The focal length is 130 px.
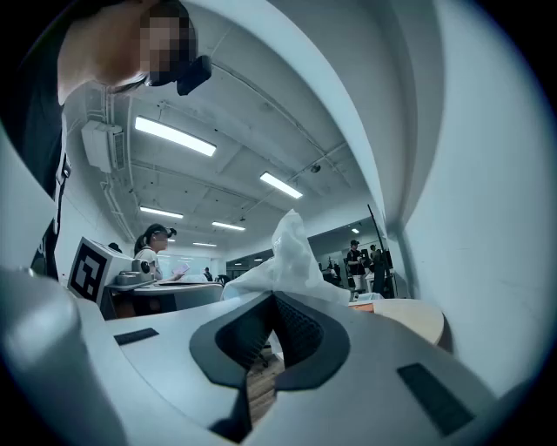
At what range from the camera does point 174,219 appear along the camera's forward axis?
16.318ft

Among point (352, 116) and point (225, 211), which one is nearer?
point (352, 116)

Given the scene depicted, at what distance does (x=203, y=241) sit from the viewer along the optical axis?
5871mm

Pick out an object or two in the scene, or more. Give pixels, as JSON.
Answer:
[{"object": "tissue", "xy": [291, 258]}, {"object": "table", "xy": [412, 317]}]

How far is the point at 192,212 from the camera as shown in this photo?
4.70m

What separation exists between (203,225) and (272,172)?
4.57 meters

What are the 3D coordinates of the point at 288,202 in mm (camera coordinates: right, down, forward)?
(360, -743, 4397)

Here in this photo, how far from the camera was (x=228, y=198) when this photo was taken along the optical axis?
4.05 meters

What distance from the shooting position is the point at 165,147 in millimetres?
1911

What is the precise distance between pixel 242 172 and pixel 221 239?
13.947 feet

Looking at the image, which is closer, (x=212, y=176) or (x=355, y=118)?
(x=355, y=118)

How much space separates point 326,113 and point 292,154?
1049 mm

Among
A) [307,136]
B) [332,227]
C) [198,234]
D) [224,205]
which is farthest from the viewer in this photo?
[198,234]

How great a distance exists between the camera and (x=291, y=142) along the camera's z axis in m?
2.22

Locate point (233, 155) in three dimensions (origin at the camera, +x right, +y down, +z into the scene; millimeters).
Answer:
(-867, -1355, 2339)

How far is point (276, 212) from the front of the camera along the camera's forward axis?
5.30 m

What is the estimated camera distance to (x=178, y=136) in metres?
1.34

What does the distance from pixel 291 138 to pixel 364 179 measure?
224.8cm
